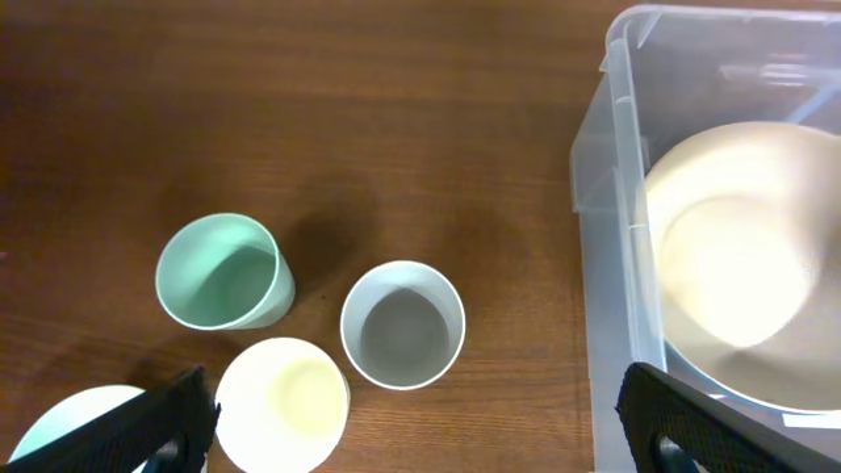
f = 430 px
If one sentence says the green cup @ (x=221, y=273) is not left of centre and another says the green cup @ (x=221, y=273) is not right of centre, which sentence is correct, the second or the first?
The second
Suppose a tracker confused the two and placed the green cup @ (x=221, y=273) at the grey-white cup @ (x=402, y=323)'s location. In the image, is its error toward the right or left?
Right
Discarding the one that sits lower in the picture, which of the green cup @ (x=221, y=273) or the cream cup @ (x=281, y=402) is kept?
The green cup
